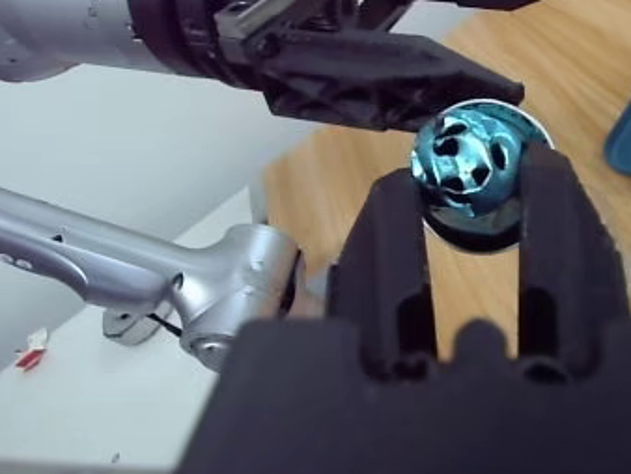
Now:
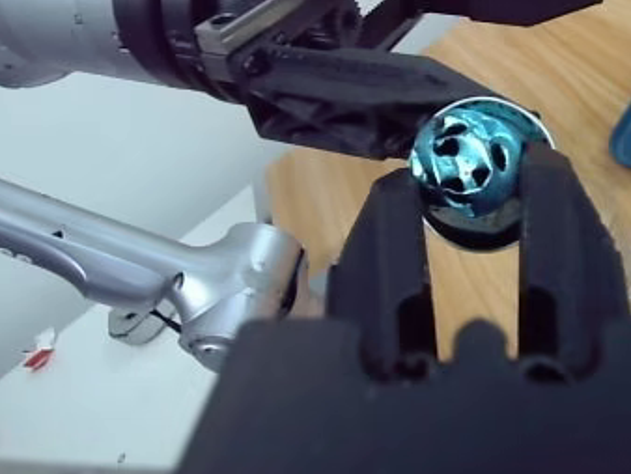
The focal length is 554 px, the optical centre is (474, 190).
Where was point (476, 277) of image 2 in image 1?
[473, 279]
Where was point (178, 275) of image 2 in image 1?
[177, 276]
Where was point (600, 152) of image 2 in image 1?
[594, 157]
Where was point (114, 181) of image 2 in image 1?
[110, 182]
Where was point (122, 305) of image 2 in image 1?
[119, 306]
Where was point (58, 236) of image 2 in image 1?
[58, 240]
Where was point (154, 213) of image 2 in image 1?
[149, 214]
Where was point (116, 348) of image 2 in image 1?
[110, 347]
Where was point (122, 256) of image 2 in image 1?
[123, 255]
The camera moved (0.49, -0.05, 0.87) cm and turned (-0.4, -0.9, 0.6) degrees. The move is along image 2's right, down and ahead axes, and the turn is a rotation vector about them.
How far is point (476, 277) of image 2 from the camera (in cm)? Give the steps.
In image 1: (473, 279)
Lens distortion: small
Without the rotation = (473, 279) rotated by (0.4, 0.9, -0.6) degrees = (483, 275)
Shift in x = 483 - 476 = 7 px, too small to triangulate
Depth by eye ~ 50.3 cm
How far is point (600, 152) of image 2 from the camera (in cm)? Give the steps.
In image 1: (594, 157)
Lens distortion: small
Without the rotation = (594, 157) rotated by (0.4, 0.9, -0.6) degrees = (603, 152)
Shift in x = 603 - 600 = 3 px, too small to triangulate
Depth by eye ~ 52.1 cm
